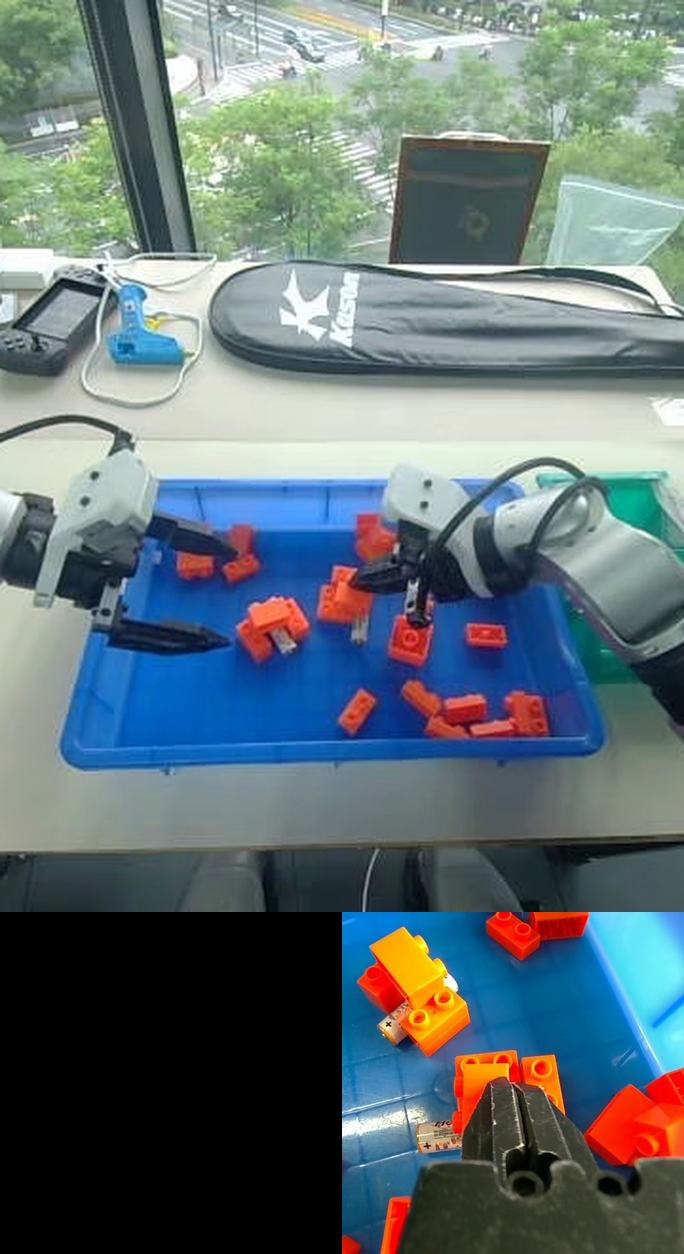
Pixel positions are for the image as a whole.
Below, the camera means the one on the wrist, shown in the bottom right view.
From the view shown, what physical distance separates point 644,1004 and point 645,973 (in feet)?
0.07

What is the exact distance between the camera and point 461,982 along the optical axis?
0.16 m

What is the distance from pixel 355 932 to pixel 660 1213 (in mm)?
212

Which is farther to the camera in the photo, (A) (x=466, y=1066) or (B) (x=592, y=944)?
(B) (x=592, y=944)

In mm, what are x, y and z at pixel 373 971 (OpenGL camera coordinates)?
(-71, 57, -136)

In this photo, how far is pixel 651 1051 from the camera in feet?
0.49

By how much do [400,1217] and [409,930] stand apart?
16.5cm

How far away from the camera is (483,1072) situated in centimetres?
11.2

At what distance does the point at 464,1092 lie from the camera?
10.8 cm

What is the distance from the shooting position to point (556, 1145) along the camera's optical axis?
2.69 inches

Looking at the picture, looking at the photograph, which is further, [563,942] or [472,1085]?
[563,942]

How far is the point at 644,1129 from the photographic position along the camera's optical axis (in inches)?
4.58

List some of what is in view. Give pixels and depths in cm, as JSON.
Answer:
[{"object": "labelled battery", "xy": [440, 1133], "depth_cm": 12.0}]

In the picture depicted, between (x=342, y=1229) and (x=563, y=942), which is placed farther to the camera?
(x=563, y=942)

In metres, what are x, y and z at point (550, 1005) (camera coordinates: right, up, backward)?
(0.021, 0.043, -0.158)

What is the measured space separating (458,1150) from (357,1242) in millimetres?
57

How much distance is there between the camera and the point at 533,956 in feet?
0.55

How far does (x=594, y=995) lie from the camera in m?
0.16
